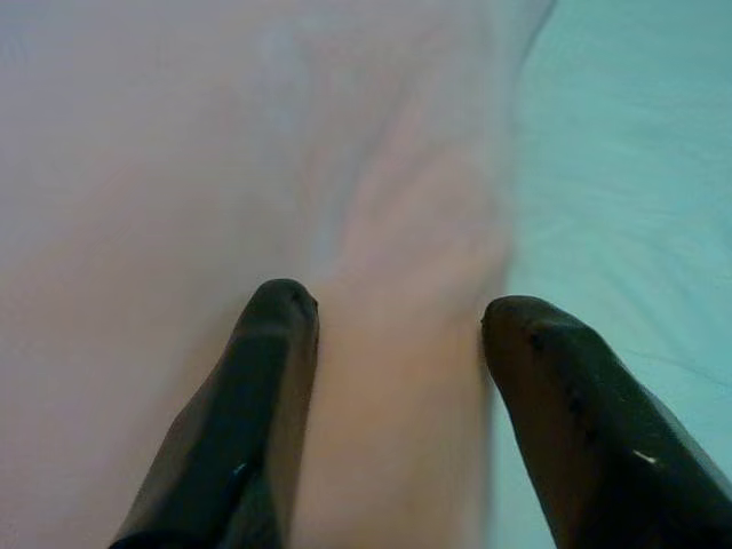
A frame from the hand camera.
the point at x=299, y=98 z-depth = 125 millimeters.
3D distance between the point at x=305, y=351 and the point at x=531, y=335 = 39 millimeters.
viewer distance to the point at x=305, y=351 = 82 millimeters.
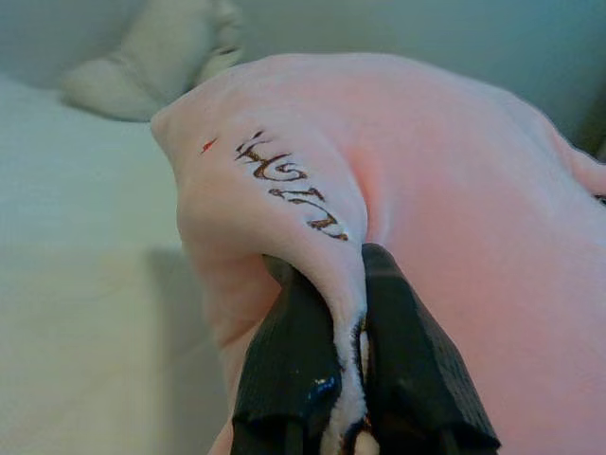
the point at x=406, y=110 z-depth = 152 millimeters.
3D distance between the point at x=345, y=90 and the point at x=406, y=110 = 26 millimeters.
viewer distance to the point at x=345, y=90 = 157 millimeters.
